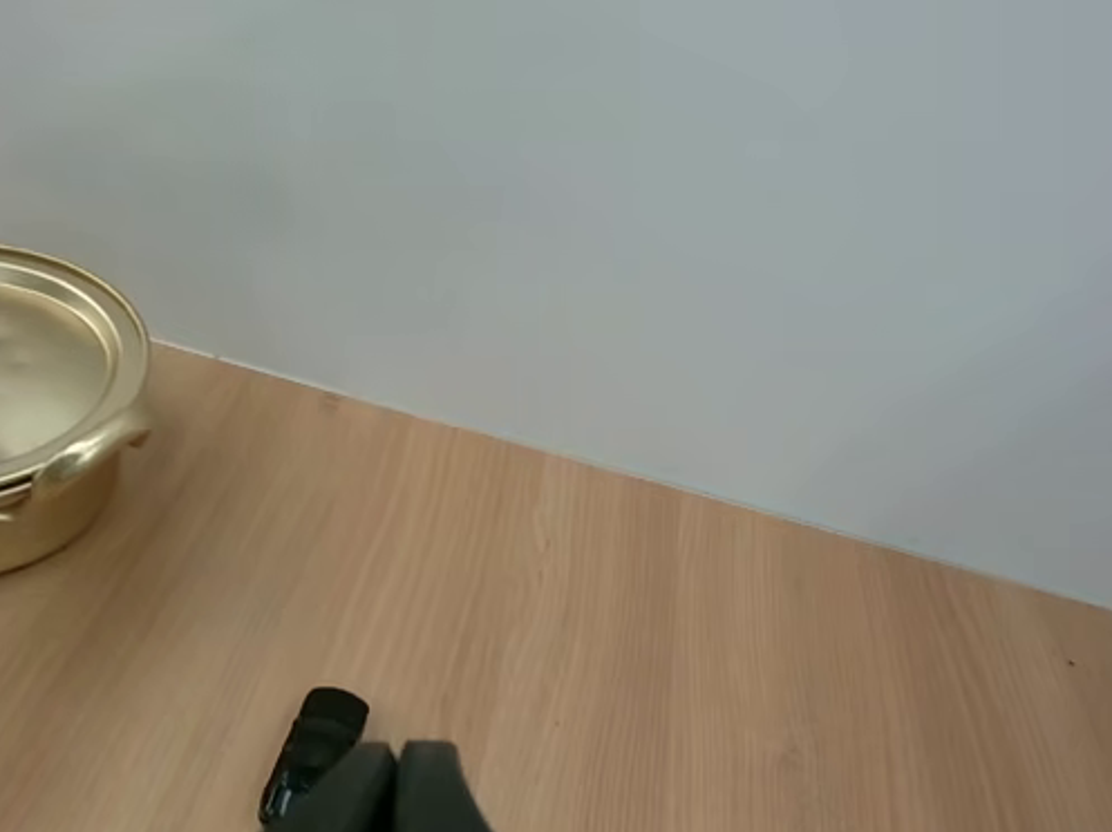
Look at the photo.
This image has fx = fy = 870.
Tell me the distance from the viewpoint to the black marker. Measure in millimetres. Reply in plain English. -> Somewhere near 350 mm.
